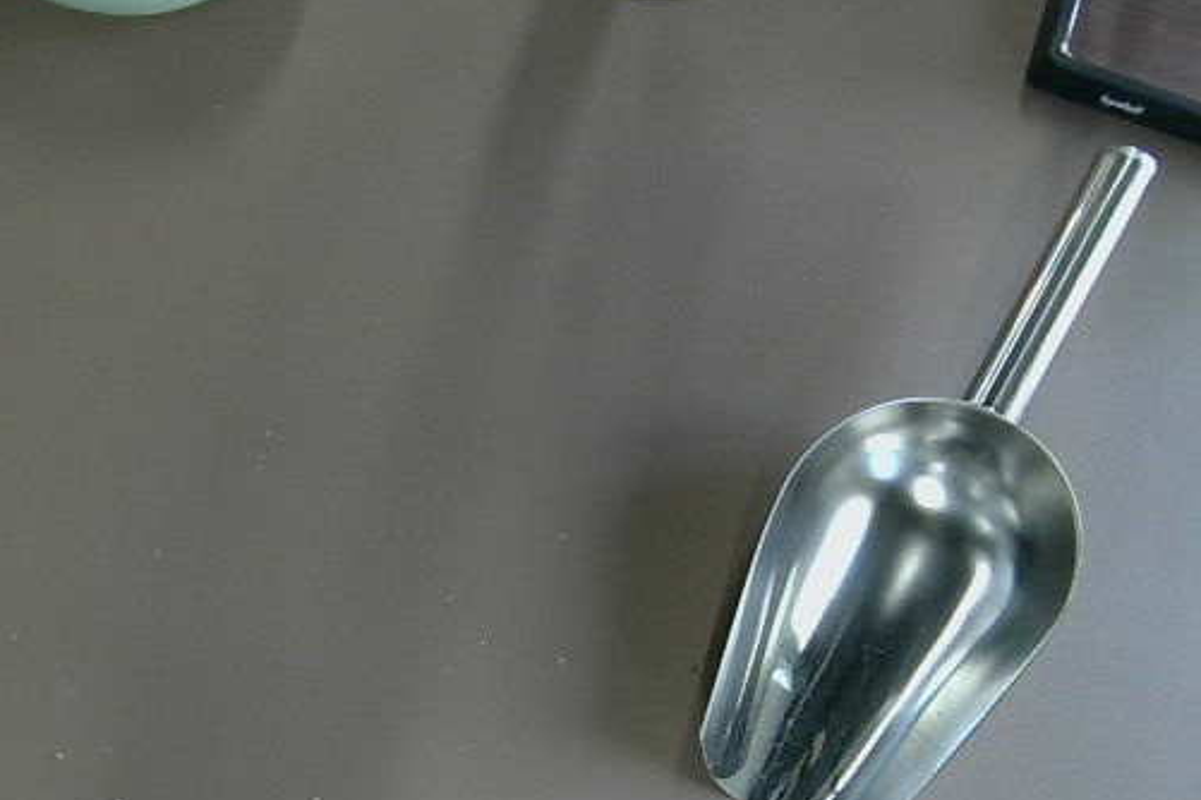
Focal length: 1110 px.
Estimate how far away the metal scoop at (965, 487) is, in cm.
33.8
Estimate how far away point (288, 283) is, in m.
0.38
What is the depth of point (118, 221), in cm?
37.8
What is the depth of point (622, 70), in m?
0.39
